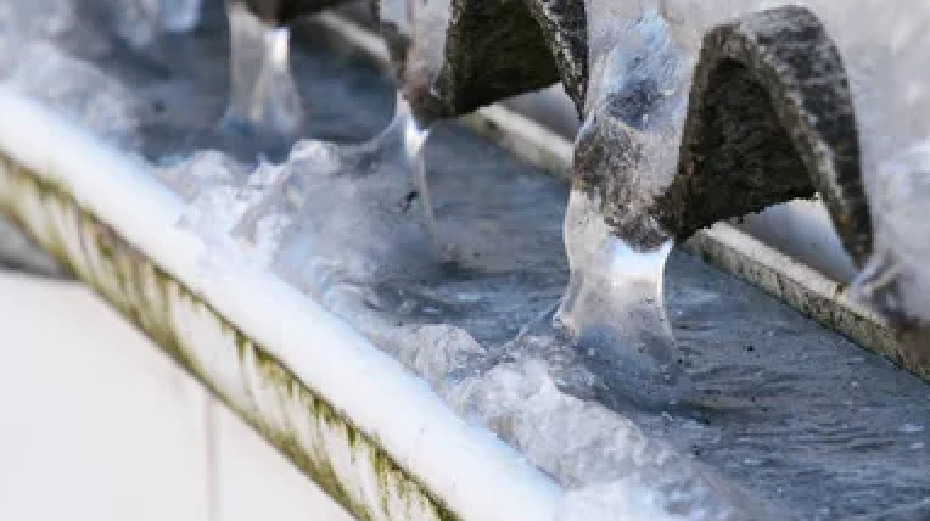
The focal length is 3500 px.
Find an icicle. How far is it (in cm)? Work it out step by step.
Location: (624, 222)
Edges: (619, 388), (634, 23)
Size in pixels = √((634 - 619)² + (388 - 23)²) = 365 px
True size ≈ 16.1 cm
Depth = focal length × true size / size in pixels = 3500 × 16.1 / 365 = 154.4 cm
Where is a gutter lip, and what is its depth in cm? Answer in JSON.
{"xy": [872, 334], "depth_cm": 158.9}
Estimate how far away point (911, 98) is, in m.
1.384
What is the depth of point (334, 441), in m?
1.612
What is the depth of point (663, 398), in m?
1.519
